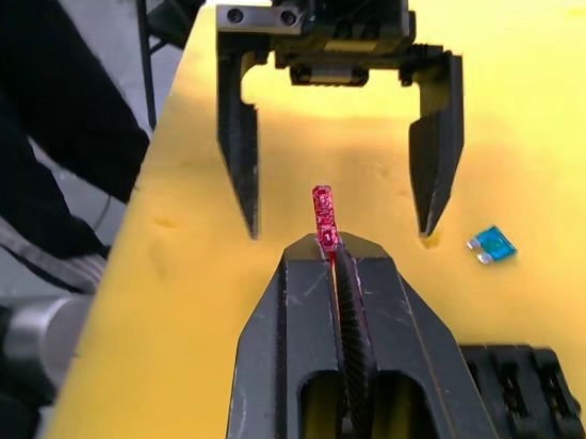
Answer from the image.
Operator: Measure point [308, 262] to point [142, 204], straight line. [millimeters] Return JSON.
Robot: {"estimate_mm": 206}
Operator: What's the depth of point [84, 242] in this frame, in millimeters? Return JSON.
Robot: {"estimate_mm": 845}
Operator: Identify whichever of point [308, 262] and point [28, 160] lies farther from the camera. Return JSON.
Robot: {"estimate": "point [28, 160]"}
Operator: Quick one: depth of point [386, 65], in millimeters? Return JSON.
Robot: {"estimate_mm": 179}
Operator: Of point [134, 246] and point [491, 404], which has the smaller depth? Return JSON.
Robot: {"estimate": "point [491, 404]"}
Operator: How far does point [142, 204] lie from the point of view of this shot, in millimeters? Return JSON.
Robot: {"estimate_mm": 258}
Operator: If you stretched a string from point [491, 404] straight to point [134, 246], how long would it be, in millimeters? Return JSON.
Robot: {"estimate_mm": 191}
